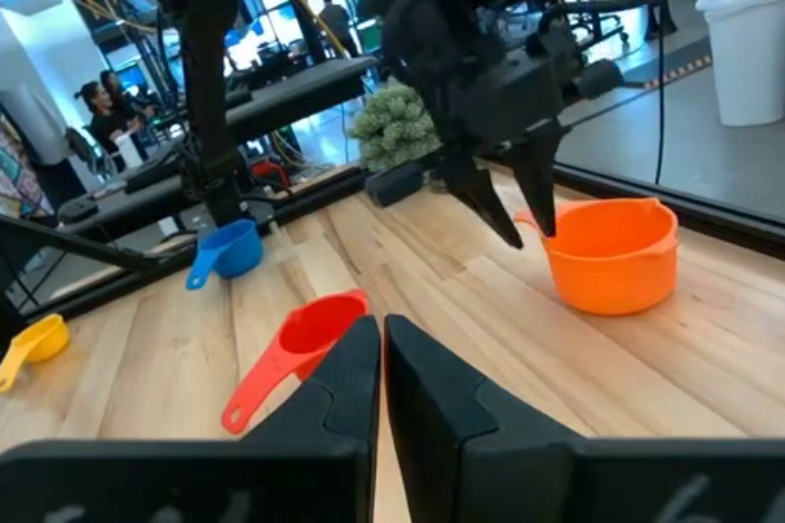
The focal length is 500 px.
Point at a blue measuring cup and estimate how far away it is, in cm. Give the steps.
Position in the image: (229, 250)
Endpoints: (195, 262), (259, 241)
Apparent size = sqrt((259 - 195)**2 + (262 - 241)**2) = 67 px
Real size ~ 8.6 cm
Distance = focal length * real size / apparent size = 500 * 8.6 / 67 = 64.2 cm
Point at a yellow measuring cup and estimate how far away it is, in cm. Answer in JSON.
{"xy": [43, 338], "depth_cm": 63.5}
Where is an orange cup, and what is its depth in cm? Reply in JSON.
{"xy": [596, 259], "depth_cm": 32.7}
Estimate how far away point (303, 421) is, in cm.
6.1
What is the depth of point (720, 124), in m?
2.516
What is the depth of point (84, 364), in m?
0.589
